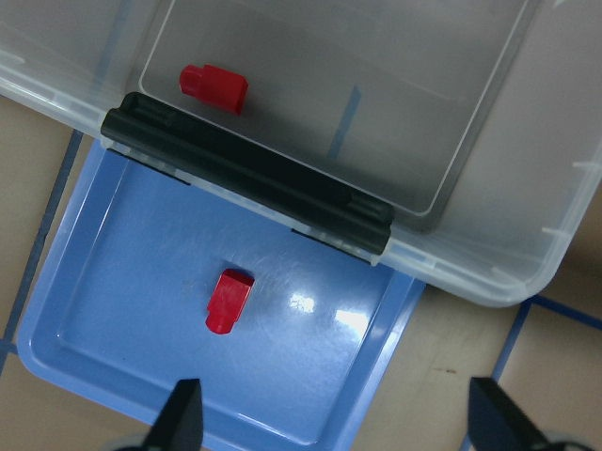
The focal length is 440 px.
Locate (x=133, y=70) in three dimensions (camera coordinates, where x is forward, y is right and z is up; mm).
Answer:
(416, -164, 148)

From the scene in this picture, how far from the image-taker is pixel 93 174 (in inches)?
15.62

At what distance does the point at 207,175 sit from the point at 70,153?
0.243 meters

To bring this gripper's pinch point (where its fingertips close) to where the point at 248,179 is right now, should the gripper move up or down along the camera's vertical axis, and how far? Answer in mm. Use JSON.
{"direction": "up", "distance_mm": 85}

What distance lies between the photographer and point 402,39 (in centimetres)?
41.8

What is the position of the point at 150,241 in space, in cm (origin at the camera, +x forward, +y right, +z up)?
(42.8, -15.2, -1.7)

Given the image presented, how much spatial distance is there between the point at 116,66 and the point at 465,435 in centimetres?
50.6

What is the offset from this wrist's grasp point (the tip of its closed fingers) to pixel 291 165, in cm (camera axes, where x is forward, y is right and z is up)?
(10.2, -2.0, 9.4)

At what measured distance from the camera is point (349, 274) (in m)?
0.434

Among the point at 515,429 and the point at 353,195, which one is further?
the point at 353,195

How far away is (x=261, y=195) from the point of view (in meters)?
0.255

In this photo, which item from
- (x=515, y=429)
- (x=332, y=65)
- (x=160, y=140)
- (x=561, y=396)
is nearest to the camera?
(x=515, y=429)

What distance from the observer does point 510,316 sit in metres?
0.439

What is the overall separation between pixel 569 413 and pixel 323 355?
0.862 feet

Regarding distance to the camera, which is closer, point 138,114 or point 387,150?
point 138,114

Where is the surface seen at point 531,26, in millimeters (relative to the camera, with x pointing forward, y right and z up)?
(419, 220, 192)

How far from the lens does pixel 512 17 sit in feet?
1.372

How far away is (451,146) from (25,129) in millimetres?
414

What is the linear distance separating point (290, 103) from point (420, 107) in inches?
5.00

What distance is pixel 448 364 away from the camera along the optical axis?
1.449ft

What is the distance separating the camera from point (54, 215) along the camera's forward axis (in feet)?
1.401

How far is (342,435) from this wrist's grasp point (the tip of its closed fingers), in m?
0.295

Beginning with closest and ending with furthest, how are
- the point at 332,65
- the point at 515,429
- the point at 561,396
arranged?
the point at 515,429
the point at 332,65
the point at 561,396

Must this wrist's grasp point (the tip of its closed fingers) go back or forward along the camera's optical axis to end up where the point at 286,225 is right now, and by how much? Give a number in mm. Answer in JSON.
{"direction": "forward", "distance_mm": 108}

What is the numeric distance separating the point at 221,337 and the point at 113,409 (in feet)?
0.393

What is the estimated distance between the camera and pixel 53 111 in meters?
0.258

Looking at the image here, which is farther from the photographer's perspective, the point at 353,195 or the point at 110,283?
the point at 110,283
